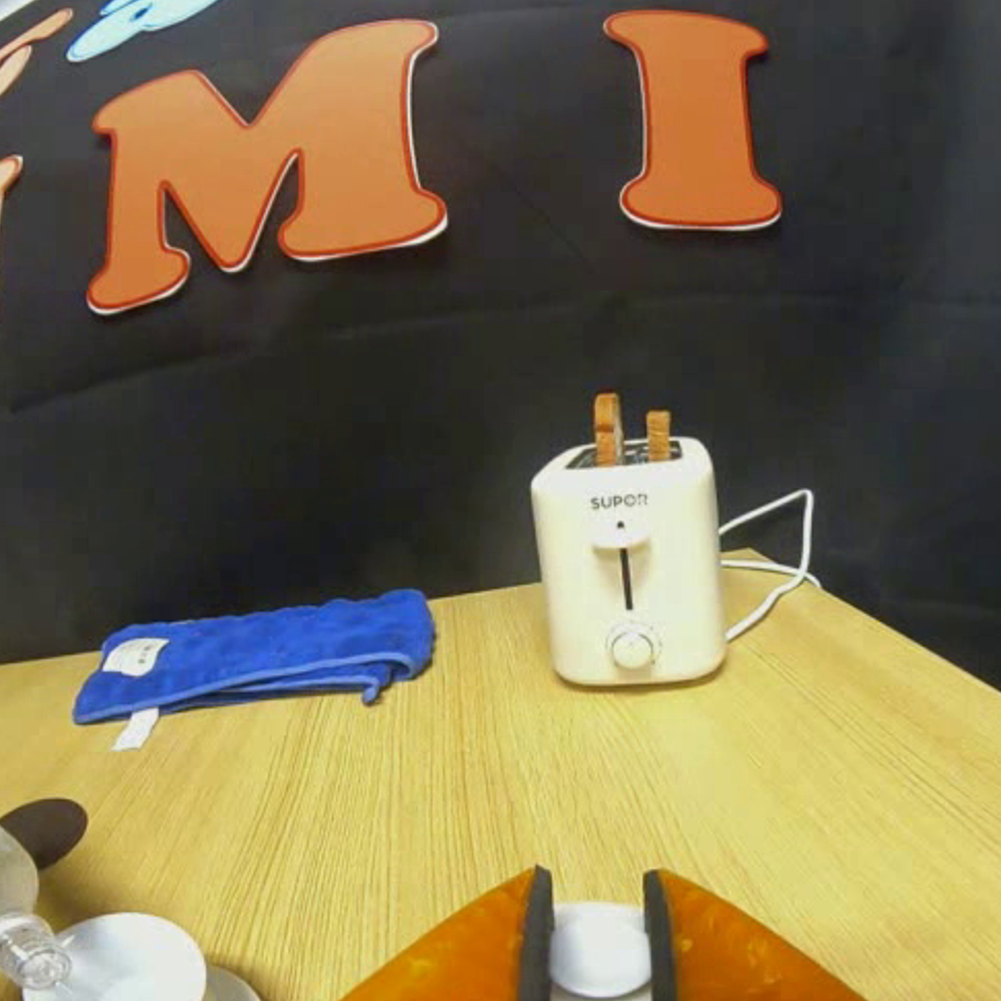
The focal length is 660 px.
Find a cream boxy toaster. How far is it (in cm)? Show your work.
Position in the image: (625, 511)
Opposite edges: (541, 563), (716, 542)
Apparent span = sqrt((716 - 541)**2 + (563 - 542)**2) = 176 px
True span ~ 12.2 cm
Depth = focal length * true span / apparent span = 660 * 12.2 / 176 = 45.7 cm
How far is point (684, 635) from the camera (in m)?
0.45
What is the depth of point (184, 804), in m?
0.36
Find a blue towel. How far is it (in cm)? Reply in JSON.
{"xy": [349, 645], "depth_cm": 55.7}
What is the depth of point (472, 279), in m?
0.57
